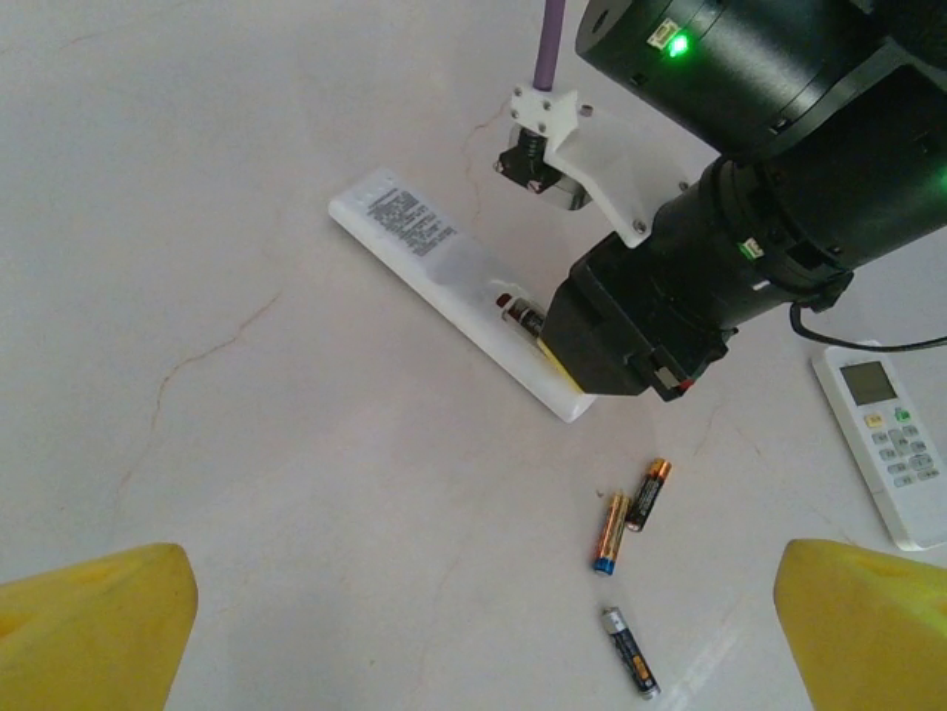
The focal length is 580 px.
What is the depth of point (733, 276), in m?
0.206
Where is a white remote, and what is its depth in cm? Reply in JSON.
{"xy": [898, 459], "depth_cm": 35.5}
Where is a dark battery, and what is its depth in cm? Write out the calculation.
Location: (659, 470)
Endpoints: (630, 530), (664, 460)
Size in pixels = sqrt((664 - 630)^2 + (530 - 460)^2) = 78 px
Physical size: about 4.3 cm
Distance from the camera = focal length * physical size / size in pixels = 580 * 4.3 / 78 = 32.0 cm
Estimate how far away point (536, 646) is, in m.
0.275
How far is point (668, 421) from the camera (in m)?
0.342
